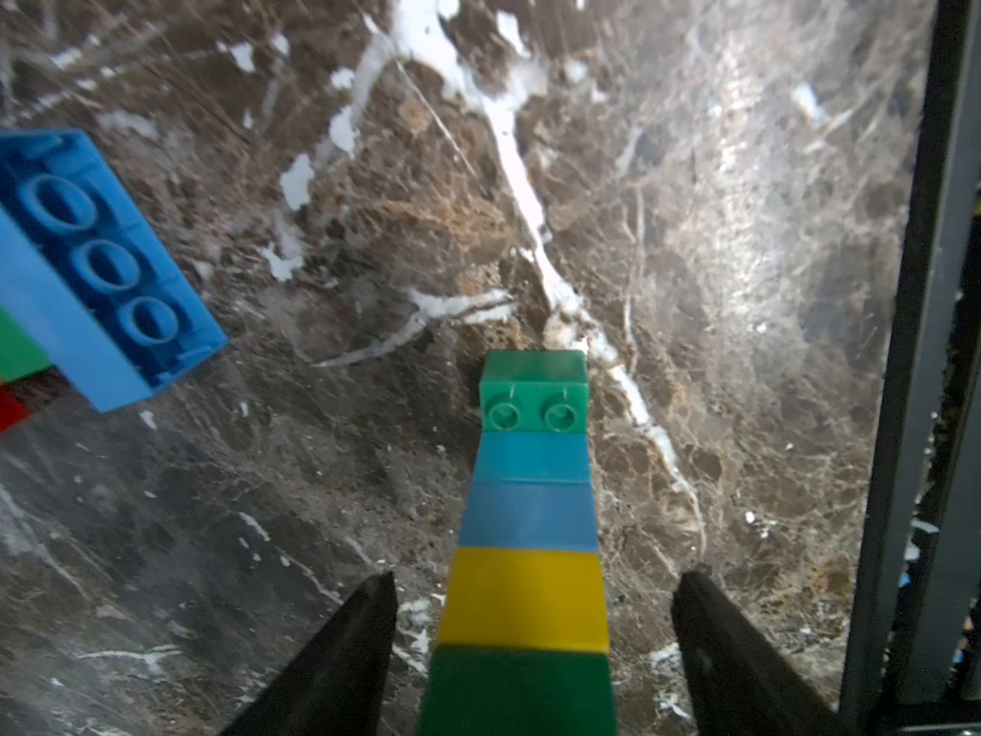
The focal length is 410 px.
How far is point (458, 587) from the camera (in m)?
0.083
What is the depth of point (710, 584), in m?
0.086
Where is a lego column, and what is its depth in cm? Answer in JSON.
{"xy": [520, 657], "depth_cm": 7.3}
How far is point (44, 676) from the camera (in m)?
0.252
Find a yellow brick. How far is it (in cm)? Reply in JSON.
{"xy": [524, 599], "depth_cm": 8.1}
